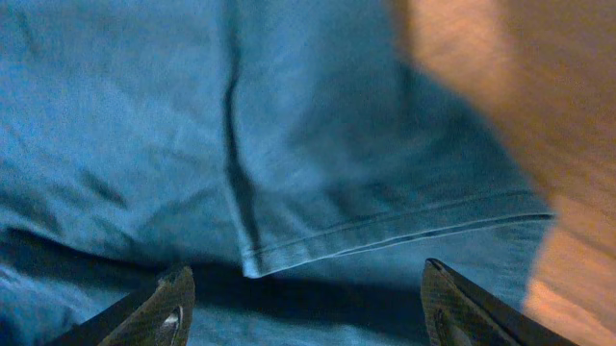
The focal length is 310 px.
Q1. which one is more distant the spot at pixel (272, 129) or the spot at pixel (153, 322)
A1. The spot at pixel (272, 129).

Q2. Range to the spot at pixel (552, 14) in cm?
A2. About 15.0 centimeters.

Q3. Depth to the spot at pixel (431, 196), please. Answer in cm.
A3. About 16.6 centimeters.

